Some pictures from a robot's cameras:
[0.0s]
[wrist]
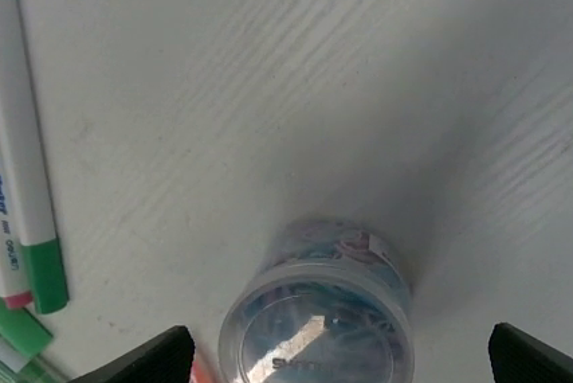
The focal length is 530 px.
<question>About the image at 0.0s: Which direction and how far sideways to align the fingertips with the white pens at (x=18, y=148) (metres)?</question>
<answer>left: 0.12</answer>
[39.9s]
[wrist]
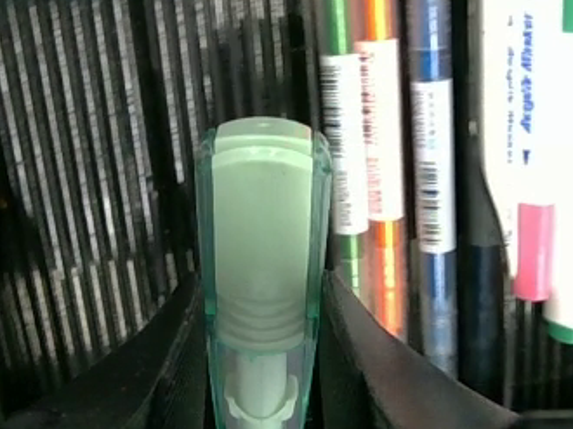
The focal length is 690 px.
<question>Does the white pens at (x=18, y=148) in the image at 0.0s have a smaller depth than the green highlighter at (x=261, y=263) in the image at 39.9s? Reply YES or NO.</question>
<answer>NO</answer>
